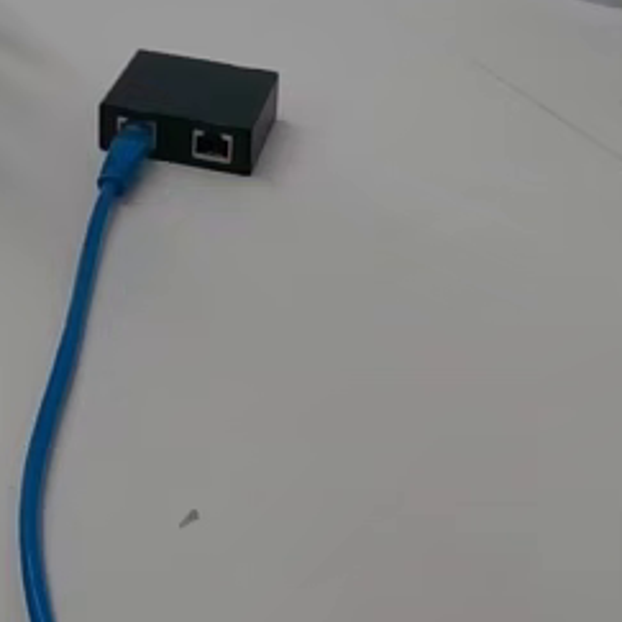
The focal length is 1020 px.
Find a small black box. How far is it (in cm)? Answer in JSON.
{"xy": [213, 113], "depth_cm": 32.3}
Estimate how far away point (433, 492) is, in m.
0.233
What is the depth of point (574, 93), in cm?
38.0
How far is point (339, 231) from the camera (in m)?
0.307
